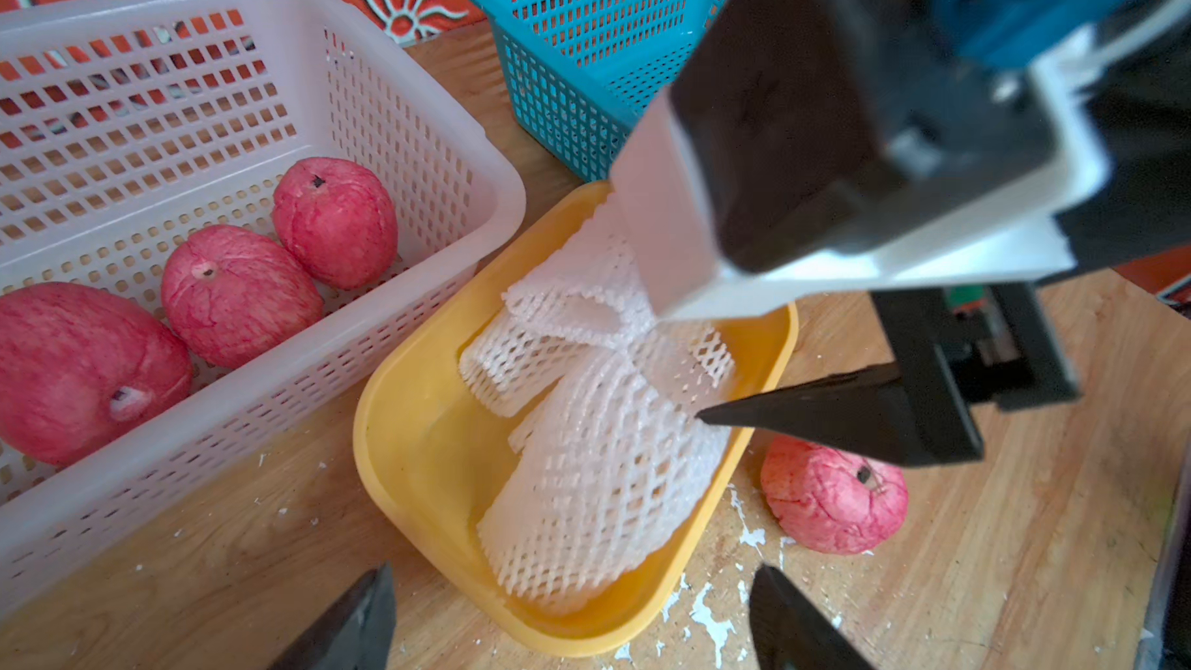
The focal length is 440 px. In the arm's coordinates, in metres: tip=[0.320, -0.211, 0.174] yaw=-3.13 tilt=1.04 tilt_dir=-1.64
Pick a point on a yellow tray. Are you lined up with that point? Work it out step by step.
Yellow tray: pixel (437, 463)
Going straight down, the gripper lands at: (538, 612)
Gap right in the picture ≈ -0.059 m
Gap up in the picture ≈ 0.071 m
Picture right, in the arm's axes = (cos(yaw), sin(yaw)) = (cos(-3.13), sin(-3.13)) = (-1.000, -0.012)
Picture up, in the arm's axes = (-sin(yaw), cos(yaw)) = (0.012, -1.000)
Move = gap right × picture right + gap up × picture up = -0.059 × (-1.000, -0.012) + 0.071 × (0.012, -1.000) = (0.060, -0.070) m
Goal = tip + move = (0.320, -0.211) + (0.060, -0.070) = (0.380, -0.281) m
Distance to move = √(0.060² + (-0.070)²) = 0.092 m
Lined up (within 0.02 m)? 0.092 ≥ 0.02, so no
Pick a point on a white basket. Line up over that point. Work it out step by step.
White basket: pixel (132, 110)
Going straight down, the gripper lands at: (538, 612)
Gap right in the picture ≈ -0.265 m
Gap up in the picture ≈ 0.251 m
Picture right, in the arm's axes = (cos(yaw), sin(yaw)) = (cos(-3.13), sin(-3.13)) = (-1.000, -0.012)
Picture up, in the arm's axes = (-sin(yaw), cos(yaw)) = (0.012, -1.000)
Move = gap right × picture right + gap up × picture up = -0.265 × (-1.000, -0.012) + 0.251 × (0.012, -1.000) = (0.268, -0.248) m
Goal = tip + move = (0.320, -0.211) + (0.268, -0.248) = (0.588, -0.459) m
Distance to move = √(0.268² + (-0.248)²) = 0.365 m
Already lined up (within 0.02 m)? 0.365 ≥ 0.02, so no
